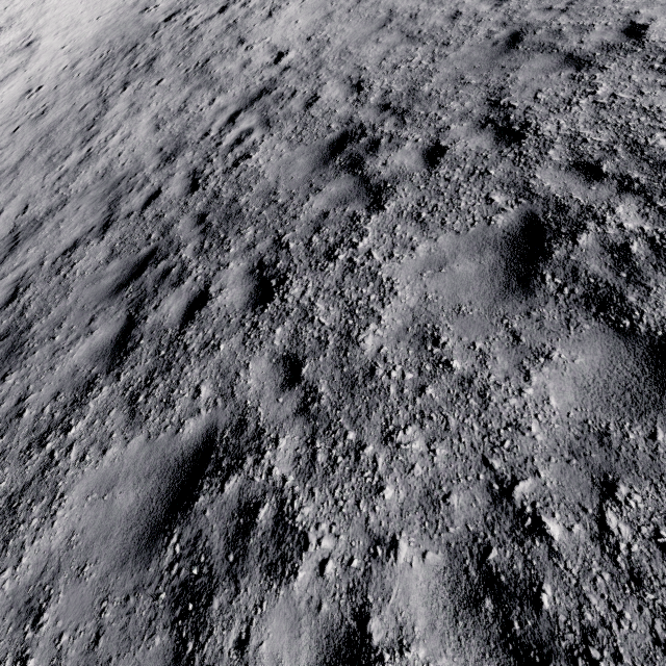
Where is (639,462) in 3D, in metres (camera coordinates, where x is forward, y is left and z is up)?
(2.18, -2.01, -0.85)

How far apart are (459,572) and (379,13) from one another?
503 inches

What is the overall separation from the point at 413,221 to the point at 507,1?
760 cm

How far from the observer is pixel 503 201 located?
4.00 metres

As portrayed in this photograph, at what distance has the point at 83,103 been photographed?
38.4ft

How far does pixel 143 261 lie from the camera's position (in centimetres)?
582

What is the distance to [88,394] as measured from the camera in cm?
419

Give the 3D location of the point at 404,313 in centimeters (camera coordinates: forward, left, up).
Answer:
(346, -74, 20)

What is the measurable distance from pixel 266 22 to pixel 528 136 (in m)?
11.2

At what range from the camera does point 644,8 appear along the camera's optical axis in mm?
5766

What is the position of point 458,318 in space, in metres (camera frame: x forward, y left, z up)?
(3.24, -1.22, 0.14)

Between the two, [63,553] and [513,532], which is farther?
[63,553]

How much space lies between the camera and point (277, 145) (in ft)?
22.5

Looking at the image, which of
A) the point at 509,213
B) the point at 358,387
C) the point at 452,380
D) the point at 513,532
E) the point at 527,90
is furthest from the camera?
the point at 527,90

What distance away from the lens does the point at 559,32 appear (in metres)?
6.11

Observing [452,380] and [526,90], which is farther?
[526,90]

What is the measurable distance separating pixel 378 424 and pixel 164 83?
13087 mm

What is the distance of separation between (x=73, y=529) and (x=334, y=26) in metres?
12.8

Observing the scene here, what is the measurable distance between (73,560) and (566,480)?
407cm

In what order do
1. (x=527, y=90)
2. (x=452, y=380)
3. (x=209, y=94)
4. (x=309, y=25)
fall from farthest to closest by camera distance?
1. (x=309, y=25)
2. (x=209, y=94)
3. (x=527, y=90)
4. (x=452, y=380)

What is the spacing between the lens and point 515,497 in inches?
89.2

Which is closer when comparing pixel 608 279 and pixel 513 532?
pixel 513 532

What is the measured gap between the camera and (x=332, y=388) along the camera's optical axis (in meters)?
3.19
